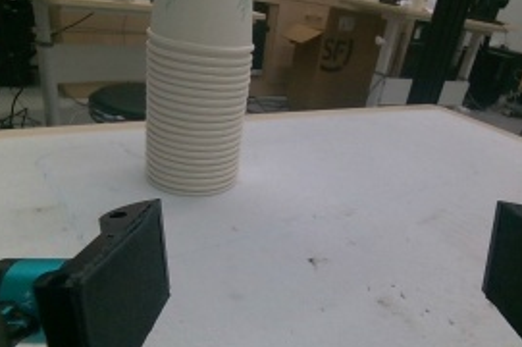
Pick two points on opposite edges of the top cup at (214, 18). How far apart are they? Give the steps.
Actual size: about 6.3 cm
Edges: (151, 18), (251, 18)
Size in pixels = 251 - 151 = 100 px
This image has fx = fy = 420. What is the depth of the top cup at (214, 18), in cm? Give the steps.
Distance from the camera = focal length * actual size / size in pixels = 420 * 6.3 / 100 = 26.5 cm
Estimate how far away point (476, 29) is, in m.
2.35
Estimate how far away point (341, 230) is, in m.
0.30
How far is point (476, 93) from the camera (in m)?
3.78
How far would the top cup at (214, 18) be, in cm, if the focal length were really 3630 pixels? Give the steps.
Distance from the camera = focal length * actual size / size in pixels = 3630 * 6.3 / 100 = 228.7 cm
